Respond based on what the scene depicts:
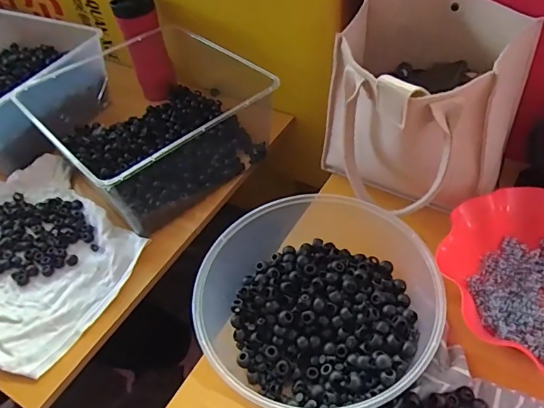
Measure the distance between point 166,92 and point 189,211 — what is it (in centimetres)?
33.0

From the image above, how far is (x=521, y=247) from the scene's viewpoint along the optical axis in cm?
51.4

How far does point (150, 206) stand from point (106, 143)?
15.7 centimetres

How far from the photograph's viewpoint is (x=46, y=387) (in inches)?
20.31

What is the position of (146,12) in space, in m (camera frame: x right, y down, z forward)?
(-0.230, -0.353, 0.809)

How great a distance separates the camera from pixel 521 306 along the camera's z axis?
1.501ft

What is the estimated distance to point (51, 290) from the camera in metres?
0.598

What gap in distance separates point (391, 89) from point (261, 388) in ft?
1.058

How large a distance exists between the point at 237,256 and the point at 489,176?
339mm

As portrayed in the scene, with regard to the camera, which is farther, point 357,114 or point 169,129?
point 169,129

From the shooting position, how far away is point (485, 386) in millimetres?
419

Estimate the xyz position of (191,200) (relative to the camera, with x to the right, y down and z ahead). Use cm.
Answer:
(-12.4, -0.6, 67.9)

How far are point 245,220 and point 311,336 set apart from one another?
0.140 m

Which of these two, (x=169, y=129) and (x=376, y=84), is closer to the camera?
(x=376, y=84)

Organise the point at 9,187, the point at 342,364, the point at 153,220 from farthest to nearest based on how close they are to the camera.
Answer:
1. the point at 9,187
2. the point at 153,220
3. the point at 342,364

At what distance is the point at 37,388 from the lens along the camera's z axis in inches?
20.29

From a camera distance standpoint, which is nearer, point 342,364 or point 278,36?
point 342,364

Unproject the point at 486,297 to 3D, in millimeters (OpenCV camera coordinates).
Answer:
(233, 101, 464)

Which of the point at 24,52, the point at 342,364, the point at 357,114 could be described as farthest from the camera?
the point at 24,52

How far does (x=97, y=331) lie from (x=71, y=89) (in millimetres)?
451

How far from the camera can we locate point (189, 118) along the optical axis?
80.1cm

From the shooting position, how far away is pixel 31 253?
638 mm

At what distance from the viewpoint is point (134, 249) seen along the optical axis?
0.623 meters
